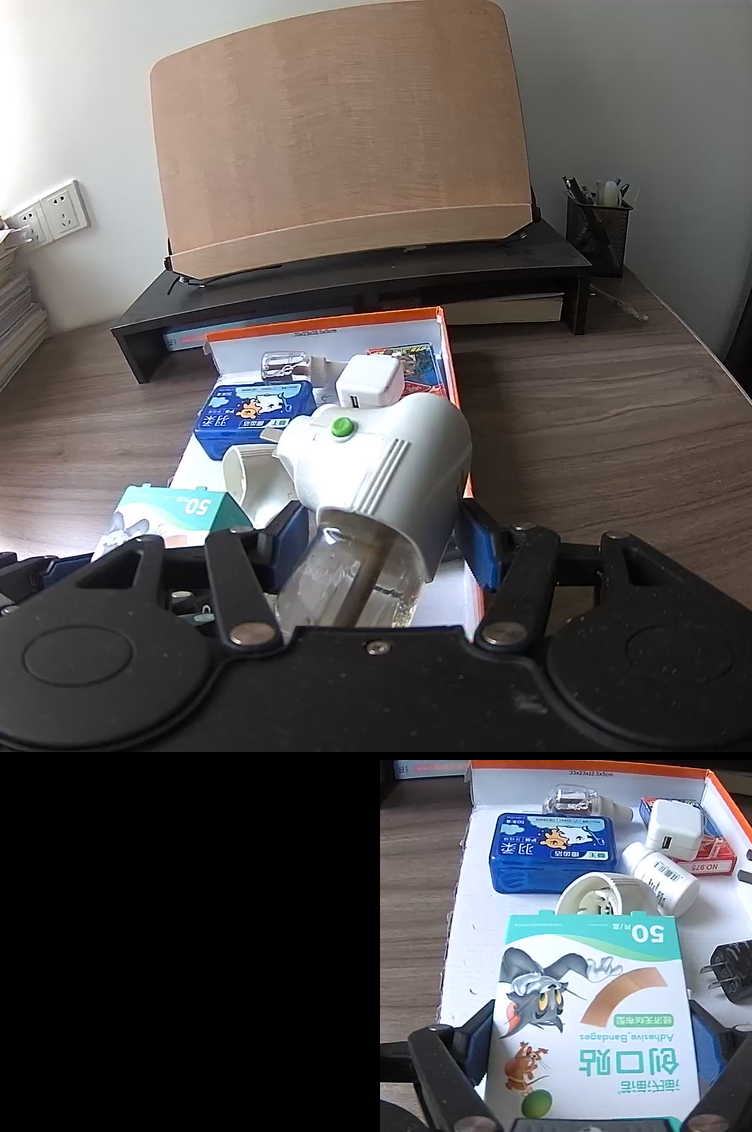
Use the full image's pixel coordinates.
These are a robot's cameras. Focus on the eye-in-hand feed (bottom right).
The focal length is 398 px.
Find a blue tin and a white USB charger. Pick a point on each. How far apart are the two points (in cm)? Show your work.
Blue tin: at (550, 853), depth ≈ 26.9 cm
White USB charger: at (672, 829), depth ≈ 28.3 cm
Offset across the image ≈ 9.0 cm
Depth offset = 28.3 − 26.9 = 1.4 cm
Straight-line distance = √(offset across the image² + depth offset²) = √(9.0² + 1.4²) = 9.1 cm
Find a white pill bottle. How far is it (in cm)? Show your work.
Pixel: (662, 877)
Opposite edges: (624, 849), (690, 904)
Apparent span = √((690 − 624)² + (904 − 849)²) = 86 px
Physical span ≈ 6.2 cm
Depth = focal length × physical span / apparent span = 398 × 6.2 / 86 = 28.7 cm
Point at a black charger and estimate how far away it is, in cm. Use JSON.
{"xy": [747, 967], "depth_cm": 23.4}
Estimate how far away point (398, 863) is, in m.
0.30
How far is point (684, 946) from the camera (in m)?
0.27
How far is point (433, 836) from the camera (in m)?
0.32
